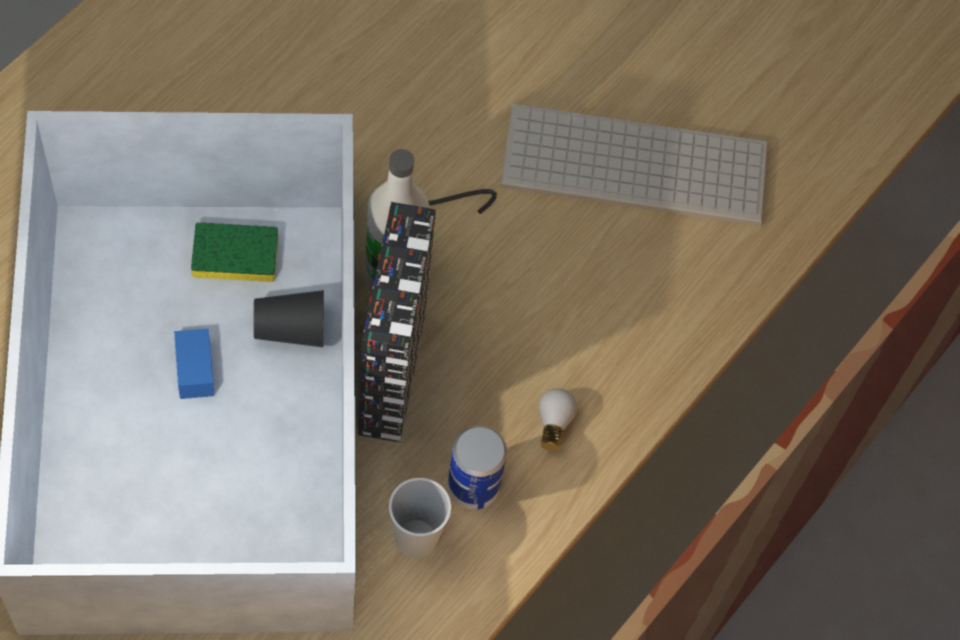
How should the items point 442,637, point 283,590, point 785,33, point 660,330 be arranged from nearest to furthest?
point 283,590
point 442,637
point 660,330
point 785,33

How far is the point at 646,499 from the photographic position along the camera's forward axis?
336.4 cm

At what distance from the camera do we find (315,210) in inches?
105.37

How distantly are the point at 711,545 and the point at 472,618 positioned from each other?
484mm

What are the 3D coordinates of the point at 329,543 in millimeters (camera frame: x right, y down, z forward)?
(-186, 277, 2471)

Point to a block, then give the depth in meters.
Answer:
(194,363), 2.520 meters

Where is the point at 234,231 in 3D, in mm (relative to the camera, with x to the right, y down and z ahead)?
(-323, -116, 2625)

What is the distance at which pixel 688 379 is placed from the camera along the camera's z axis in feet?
8.558

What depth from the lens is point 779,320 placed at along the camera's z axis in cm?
353.2

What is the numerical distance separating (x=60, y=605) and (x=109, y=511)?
0.637 feet

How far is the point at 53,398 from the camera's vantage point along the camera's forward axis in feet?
8.301

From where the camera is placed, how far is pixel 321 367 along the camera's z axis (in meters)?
2.576

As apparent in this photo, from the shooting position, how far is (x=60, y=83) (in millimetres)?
2739

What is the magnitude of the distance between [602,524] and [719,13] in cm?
92.3

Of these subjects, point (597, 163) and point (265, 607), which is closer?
point (265, 607)

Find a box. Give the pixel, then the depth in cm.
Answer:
(395, 321), 229.9 cm

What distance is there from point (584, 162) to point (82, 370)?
0.728 meters

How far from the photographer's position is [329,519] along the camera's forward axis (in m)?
2.485

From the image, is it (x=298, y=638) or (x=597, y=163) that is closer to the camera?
(x=298, y=638)
